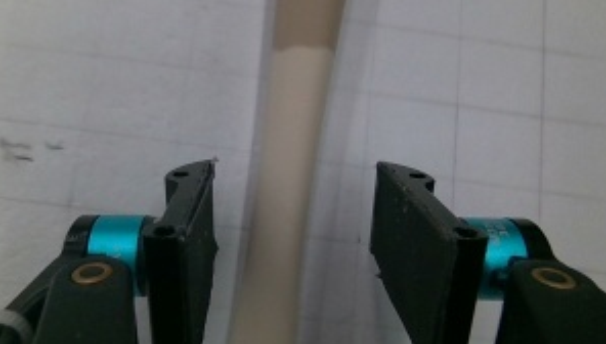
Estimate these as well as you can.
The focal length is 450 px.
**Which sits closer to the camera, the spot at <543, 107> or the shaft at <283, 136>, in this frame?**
Looks like the shaft at <283, 136>.

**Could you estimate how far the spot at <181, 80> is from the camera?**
About 11.3 centimetres from the camera.

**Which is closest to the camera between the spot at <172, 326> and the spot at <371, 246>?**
The spot at <172, 326> sits closer.

